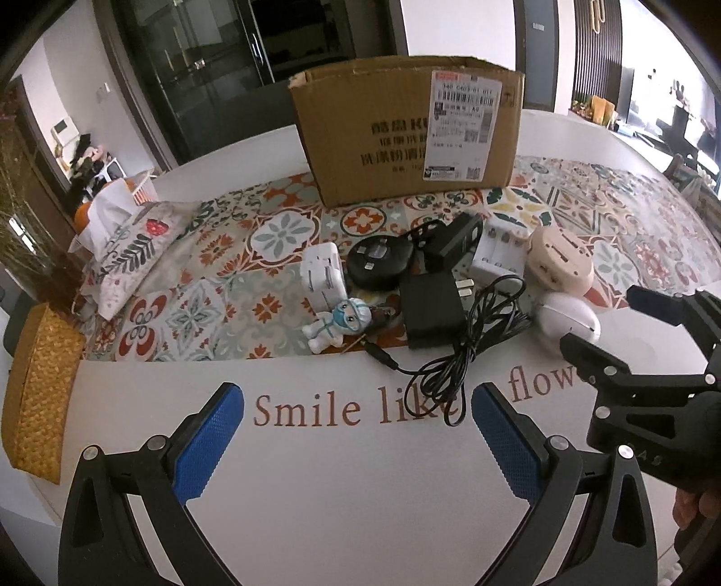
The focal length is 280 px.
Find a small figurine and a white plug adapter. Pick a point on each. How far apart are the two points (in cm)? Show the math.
Small figurine: pixel (343, 322), depth ≈ 19.7 cm
White plug adapter: pixel (322, 273), depth ≈ 19.8 cm
Offset across the image ≈ 3.8 cm
Depth offset = 19.8 − 19.7 = 0.1 cm
Total distance = √(offset across the image² + depth offset²) = √(3.8² + 0.1²) = 3.8 cm
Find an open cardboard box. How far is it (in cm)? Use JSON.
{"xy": [406, 135], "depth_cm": 23.7}
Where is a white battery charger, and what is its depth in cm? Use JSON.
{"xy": [498, 255], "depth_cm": 22.7}
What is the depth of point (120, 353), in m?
0.253
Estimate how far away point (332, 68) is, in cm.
27.0
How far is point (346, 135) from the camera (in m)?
0.236
